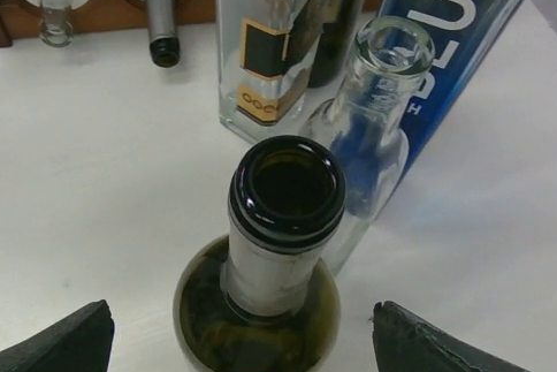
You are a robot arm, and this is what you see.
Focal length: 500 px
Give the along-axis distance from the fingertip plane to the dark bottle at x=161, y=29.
I'd say 36.4 centimeters.
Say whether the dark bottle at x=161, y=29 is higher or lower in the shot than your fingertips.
In the shot, the dark bottle at x=161, y=29 appears higher than the fingertips.
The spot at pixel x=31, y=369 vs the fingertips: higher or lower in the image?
The spot at pixel x=31, y=369 is lower in the image.
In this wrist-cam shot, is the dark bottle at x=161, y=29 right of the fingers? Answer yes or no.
no
